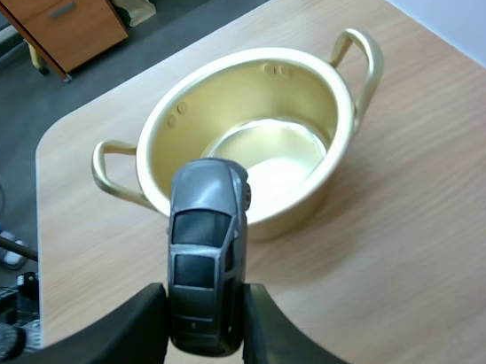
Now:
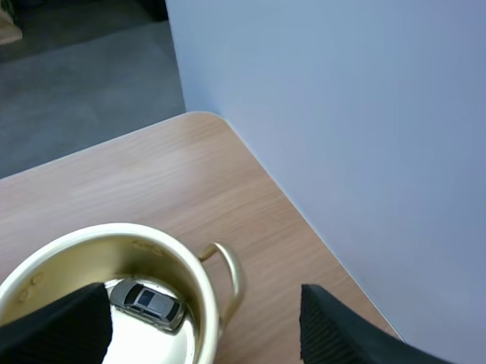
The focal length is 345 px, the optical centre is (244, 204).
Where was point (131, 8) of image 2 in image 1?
out of view
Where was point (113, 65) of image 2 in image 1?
[233, 18]
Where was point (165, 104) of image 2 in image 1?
hidden
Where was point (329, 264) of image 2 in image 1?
out of view
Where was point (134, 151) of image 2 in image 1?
[258, 23]
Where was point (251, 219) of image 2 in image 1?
[385, 56]
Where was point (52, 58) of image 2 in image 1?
[180, 23]
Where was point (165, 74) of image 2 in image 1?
hidden
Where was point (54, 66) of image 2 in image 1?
[182, 31]
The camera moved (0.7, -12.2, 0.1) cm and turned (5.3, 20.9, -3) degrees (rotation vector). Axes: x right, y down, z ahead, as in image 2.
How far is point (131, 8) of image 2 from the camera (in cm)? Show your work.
Same point in image 1: out of view, so can't triangulate
Estimated depth: about 206.5 cm
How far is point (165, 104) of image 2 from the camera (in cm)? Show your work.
Same point in image 1: hidden, so can't triangulate
Estimated depth: about 157.3 cm
